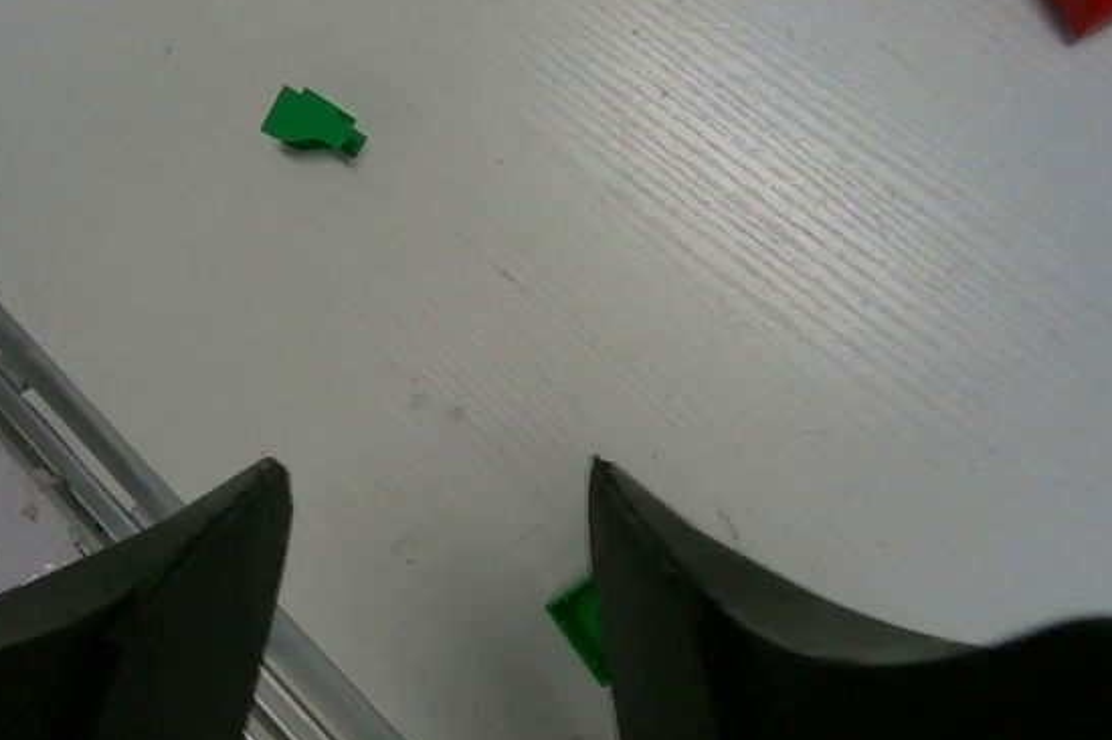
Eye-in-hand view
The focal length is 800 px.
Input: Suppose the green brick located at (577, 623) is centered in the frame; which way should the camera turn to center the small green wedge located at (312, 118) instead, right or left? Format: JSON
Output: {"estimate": "left"}
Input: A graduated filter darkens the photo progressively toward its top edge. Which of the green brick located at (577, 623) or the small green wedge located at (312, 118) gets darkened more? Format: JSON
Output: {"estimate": "the small green wedge"}
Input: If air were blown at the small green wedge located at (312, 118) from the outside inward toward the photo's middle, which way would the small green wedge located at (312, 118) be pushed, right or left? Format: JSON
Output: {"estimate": "right"}
